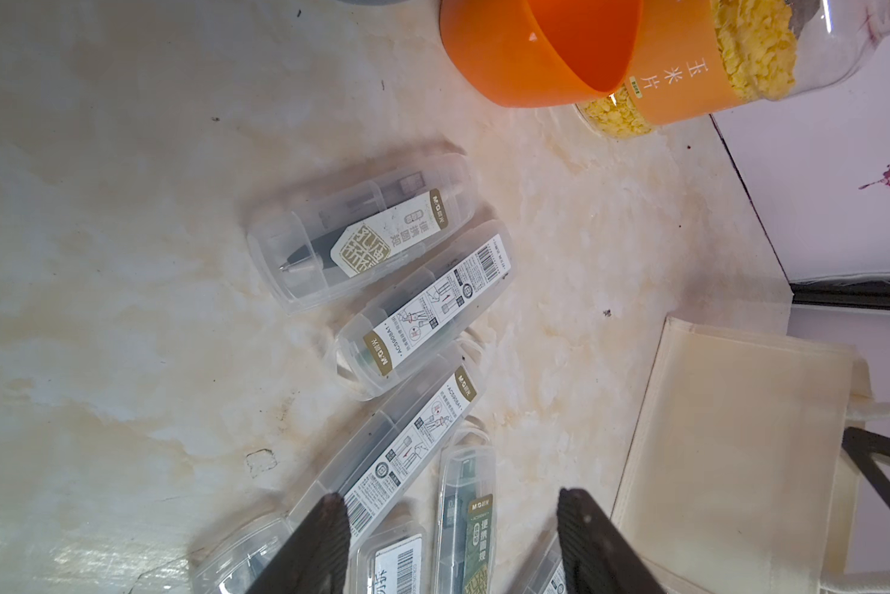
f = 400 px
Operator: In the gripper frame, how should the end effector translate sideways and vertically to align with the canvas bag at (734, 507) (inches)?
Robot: 9.4in to the right, then 8.5in down.
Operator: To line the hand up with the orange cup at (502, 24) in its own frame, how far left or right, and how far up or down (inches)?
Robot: 1.1in to the right, then 4.3in up.
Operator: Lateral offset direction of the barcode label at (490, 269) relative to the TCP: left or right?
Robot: Right.
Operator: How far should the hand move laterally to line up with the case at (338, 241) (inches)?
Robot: 2.1in to the left.
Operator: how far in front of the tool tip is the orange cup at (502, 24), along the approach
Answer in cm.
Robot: Around 17.5cm.
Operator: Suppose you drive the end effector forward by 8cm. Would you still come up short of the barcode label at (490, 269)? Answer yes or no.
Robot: Yes.
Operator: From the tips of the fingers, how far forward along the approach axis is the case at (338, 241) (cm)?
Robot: Around 12.2cm.
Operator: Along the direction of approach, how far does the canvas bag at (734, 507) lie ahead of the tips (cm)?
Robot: Around 16.3cm.
